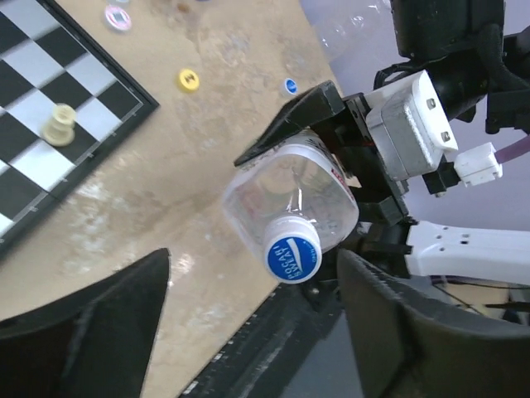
**Question:** To put a marker next to the white pawn on the side nearest the white bottle cap at (291, 240), should it go on the left or right of the white pawn in the photo?
**Answer:** Right.

**Question:** If a function returns true when its first argument is nearer the camera, does `check(the white bottle cap at (291, 240), the white pawn)` return true?
**Answer:** Yes.

**Question:** If a laser pointer held at the white bottle cap at (291, 240) put its dot on the white pawn, in which direction across the image was it shining, right or left?
**Answer:** Left.

